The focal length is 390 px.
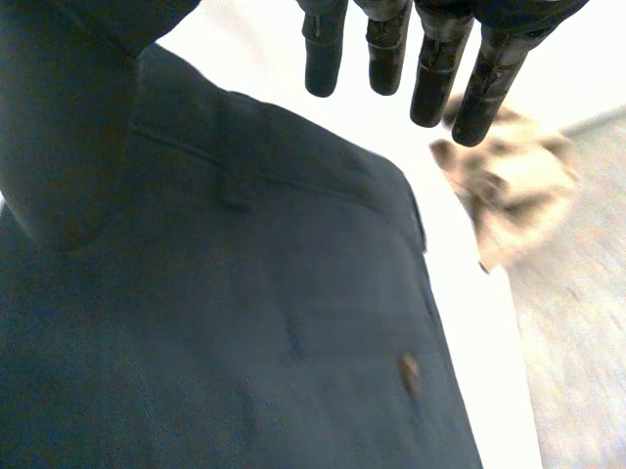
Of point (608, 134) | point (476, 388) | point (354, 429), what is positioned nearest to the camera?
point (354, 429)

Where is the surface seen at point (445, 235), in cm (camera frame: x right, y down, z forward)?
(18.3, 0.6, 51.7)

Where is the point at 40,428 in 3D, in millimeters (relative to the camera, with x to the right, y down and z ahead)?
(-102, 75, 144)

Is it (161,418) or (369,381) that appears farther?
(369,381)

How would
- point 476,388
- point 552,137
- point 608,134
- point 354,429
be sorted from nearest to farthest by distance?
point 354,429 → point 476,388 → point 552,137 → point 608,134

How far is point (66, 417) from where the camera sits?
15.0 cm

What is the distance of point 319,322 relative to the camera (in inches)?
8.49

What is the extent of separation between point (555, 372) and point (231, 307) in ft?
2.082

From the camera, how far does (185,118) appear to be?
23.4cm

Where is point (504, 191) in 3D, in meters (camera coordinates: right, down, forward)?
(0.280, -0.058, 0.551)

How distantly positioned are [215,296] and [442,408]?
21.2 centimetres

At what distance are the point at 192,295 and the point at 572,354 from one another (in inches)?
26.04

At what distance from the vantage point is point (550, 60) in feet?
2.247

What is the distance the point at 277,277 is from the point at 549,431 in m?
0.596

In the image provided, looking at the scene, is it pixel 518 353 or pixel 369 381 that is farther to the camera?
pixel 518 353

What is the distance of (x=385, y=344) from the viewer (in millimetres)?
256

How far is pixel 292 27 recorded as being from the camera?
14.59 inches

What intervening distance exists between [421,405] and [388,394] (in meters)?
0.043

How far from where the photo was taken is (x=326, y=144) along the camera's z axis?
0.318 m

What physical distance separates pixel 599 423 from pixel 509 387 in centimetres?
13.8

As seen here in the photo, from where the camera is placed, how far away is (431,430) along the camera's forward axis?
26.5 centimetres

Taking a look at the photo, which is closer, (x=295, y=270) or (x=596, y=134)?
(x=295, y=270)

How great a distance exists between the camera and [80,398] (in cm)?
15.4
